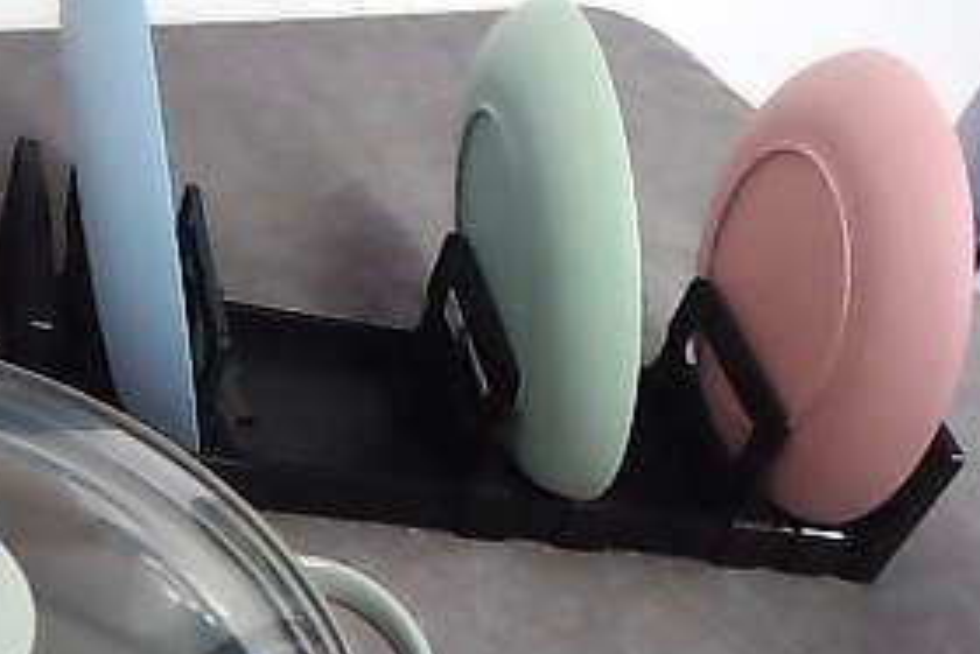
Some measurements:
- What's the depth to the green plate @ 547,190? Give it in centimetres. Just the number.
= 57.3
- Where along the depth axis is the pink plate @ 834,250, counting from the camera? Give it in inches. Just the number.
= 24.8
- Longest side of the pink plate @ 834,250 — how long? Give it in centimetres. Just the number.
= 17.6
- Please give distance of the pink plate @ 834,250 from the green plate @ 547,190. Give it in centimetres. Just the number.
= 13.3
